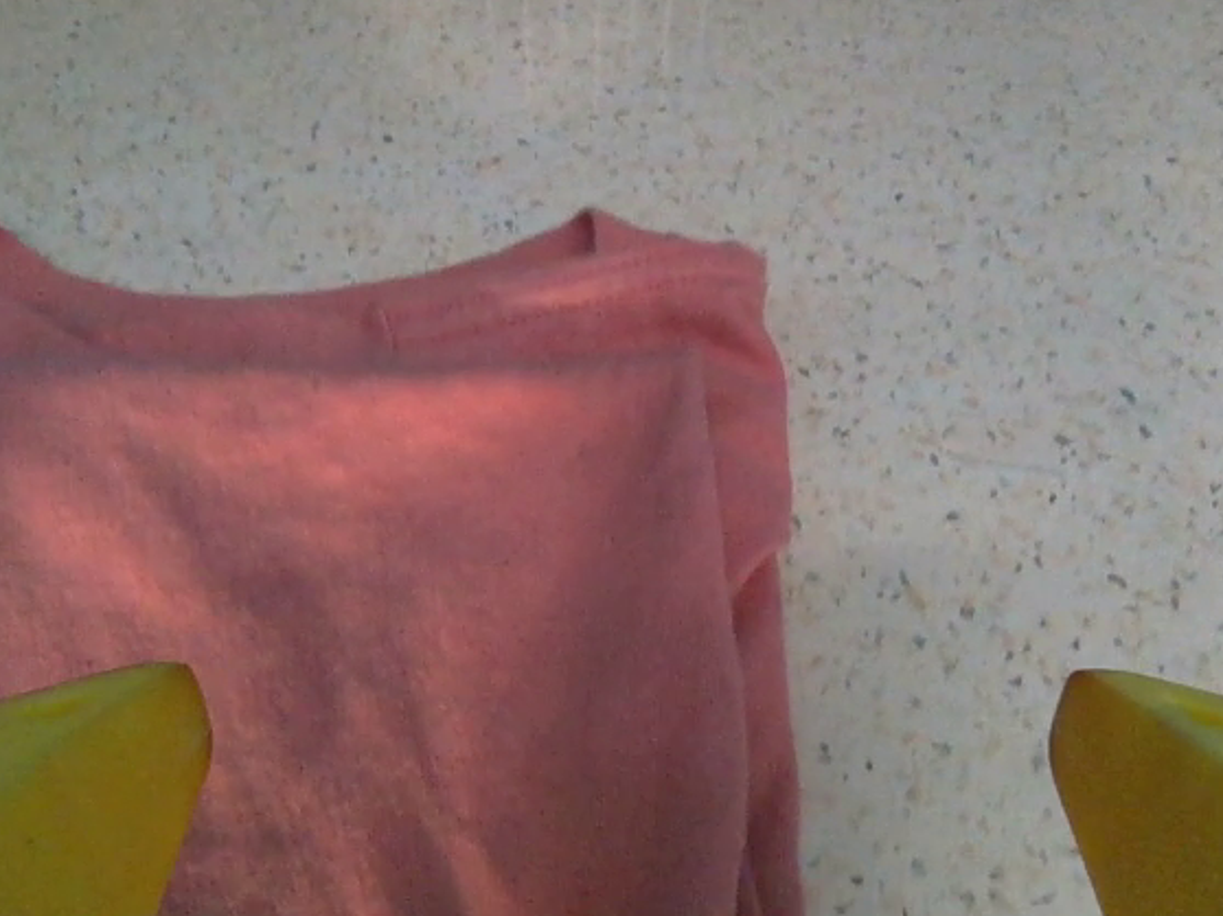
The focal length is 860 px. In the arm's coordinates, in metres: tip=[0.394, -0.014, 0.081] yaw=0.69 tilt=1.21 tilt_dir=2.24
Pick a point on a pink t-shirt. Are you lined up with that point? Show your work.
Pink t-shirt: at (351, 537)
Going straight down, the gripper lands at: (610, 856)
Gap right in the image ~ -0.051 m
Gap up in the image ~ 0.053 m
Image right, in the arm's axes = (cos(yaw), sin(yaw)) = (cos(0.69), sin(0.69)) = (0.771, 0.637)
Image up, in the arm's axes = (-sin(yaw), cos(yaw)) = (-0.637, 0.771)
Move = gap right * image right + gap up * image up = -0.051 * (0.771, 0.637) + 0.053 * (-0.637, 0.771) = (-0.073, 0.008) m
Target = tip + move = (0.394, -0.014) + (-0.073, 0.008) = (0.321, -0.006) m
Distance to move = sqrt((-0.073)**2 + 0.008**2) = 0.073 m
Lined up (within 0.02 m)? 0.073 >= 0.02, so no
